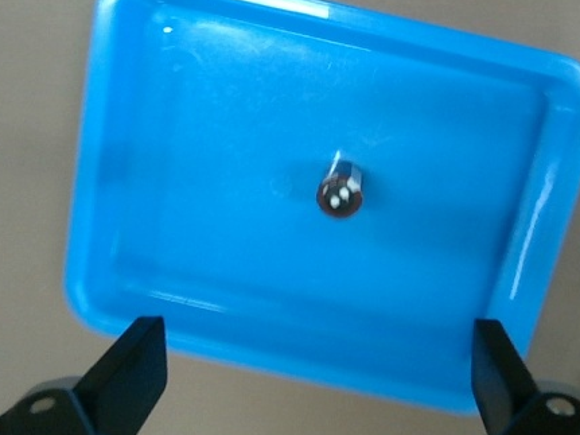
Question: the blue tray how wide
Tell me briefly.
Answer: 33.3 cm wide.

Question: The blue tray — depth? Tell me briefly.
Answer: Looks like 36.5 cm.

